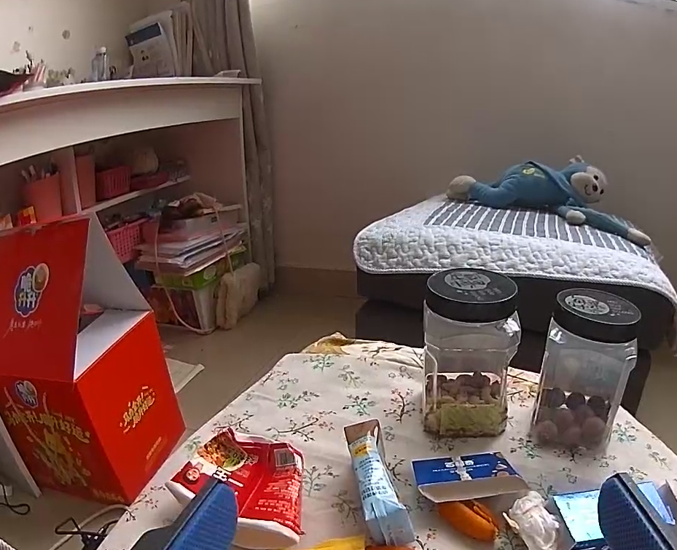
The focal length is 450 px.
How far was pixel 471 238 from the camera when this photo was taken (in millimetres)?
750

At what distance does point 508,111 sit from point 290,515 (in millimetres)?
1171

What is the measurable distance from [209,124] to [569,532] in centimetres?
143.5

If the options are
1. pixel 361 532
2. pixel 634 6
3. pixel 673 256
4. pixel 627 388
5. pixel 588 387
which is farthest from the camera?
pixel 673 256

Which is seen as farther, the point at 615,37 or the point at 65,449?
the point at 615,37

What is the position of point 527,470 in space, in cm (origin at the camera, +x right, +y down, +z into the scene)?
(18.6, 19.2, 38.9)

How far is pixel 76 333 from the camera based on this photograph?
0.60 metres

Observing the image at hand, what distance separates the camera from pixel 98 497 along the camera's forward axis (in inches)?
27.25

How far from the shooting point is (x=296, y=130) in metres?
1.42

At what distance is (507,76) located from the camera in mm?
1116

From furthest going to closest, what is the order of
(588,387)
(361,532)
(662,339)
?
1. (662,339)
2. (588,387)
3. (361,532)

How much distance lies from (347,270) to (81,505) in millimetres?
1065

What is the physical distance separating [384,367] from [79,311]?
1.542 feet

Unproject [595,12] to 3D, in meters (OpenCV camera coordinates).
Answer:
(0.649, -0.781, 0.952)

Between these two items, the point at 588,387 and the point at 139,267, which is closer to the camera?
the point at 588,387

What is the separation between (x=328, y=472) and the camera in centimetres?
42.2

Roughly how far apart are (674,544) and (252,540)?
345 millimetres

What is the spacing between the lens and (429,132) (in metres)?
1.26

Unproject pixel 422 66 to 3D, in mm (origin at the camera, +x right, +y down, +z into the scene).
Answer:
(215, -618, 1203)

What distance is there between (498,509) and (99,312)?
812mm

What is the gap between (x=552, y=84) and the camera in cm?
107.2

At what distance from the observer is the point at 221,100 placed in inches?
48.55

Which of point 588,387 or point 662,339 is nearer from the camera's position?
point 588,387
